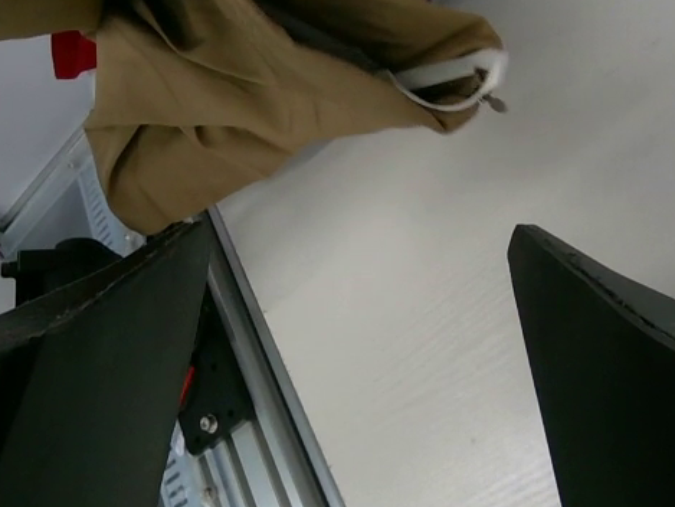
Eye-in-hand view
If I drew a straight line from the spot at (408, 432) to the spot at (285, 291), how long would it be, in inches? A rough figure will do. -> 6 in
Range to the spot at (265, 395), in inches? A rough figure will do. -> 17 in
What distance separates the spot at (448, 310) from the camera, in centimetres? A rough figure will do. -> 37 cm
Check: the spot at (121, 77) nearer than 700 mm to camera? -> Yep
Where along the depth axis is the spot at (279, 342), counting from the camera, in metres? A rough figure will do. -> 0.44 m
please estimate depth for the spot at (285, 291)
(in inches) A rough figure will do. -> 18 in
